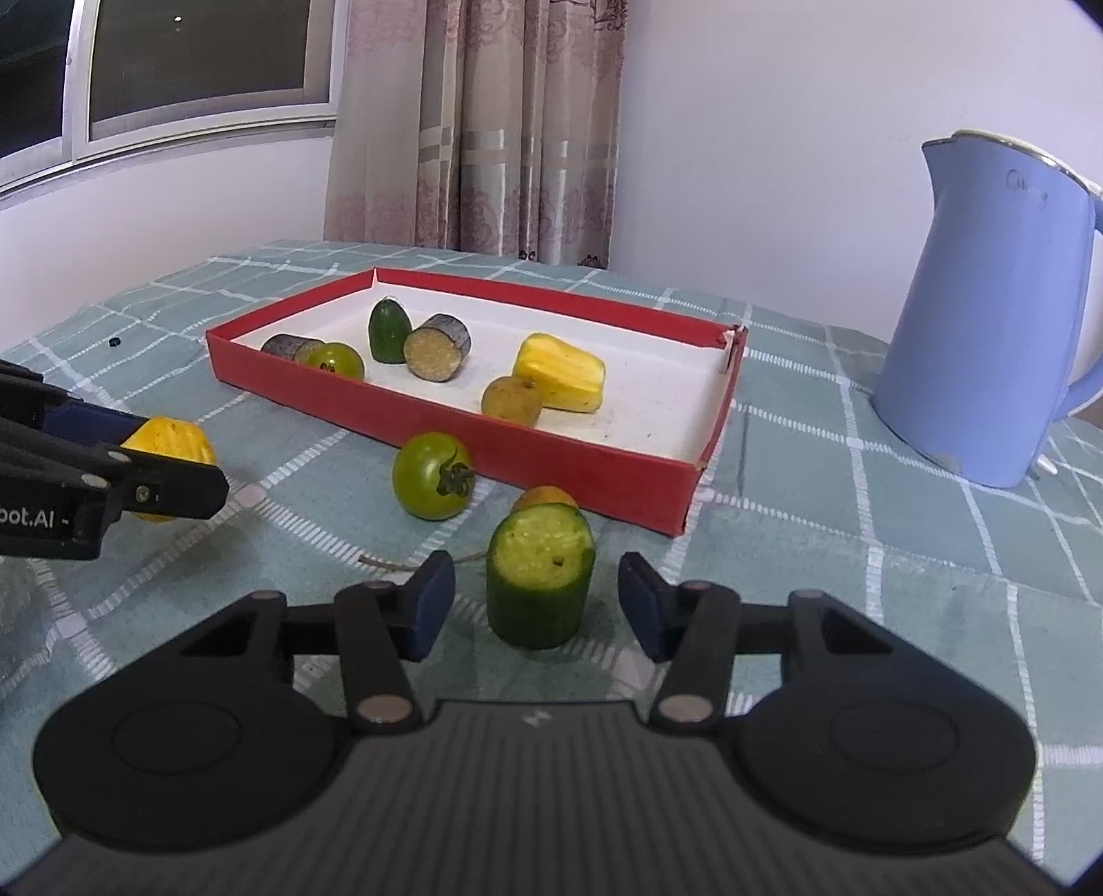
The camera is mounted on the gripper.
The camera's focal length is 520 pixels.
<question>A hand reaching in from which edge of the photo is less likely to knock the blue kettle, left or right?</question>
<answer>left</answer>
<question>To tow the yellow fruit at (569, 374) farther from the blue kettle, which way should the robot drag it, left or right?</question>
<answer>left</answer>
